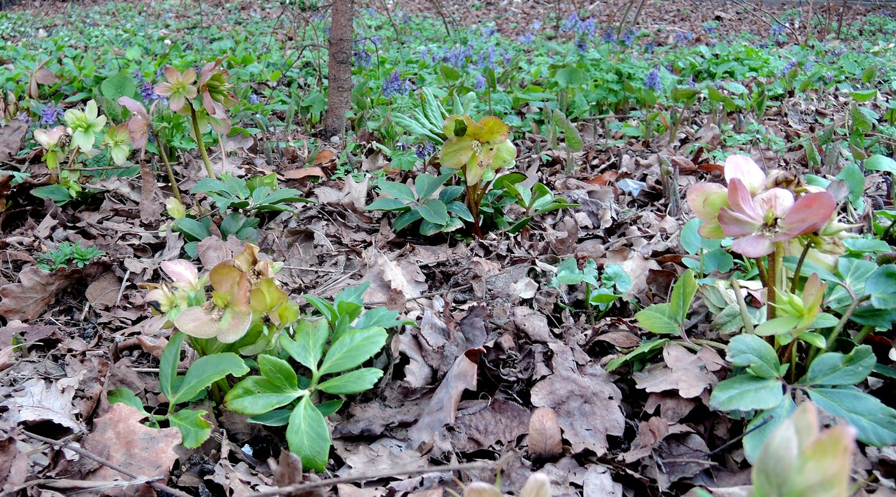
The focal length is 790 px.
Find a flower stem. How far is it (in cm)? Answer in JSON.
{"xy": [167, 165], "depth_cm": 82.2}
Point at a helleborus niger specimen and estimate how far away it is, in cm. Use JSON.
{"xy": [477, 156], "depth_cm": 73.6}
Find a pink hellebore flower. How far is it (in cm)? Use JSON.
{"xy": [770, 217], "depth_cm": 48.1}
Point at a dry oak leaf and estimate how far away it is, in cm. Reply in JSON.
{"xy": [580, 401], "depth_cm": 57.1}
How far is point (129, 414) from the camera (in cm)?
53.5
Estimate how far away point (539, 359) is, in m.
0.611
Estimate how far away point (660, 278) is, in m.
0.683
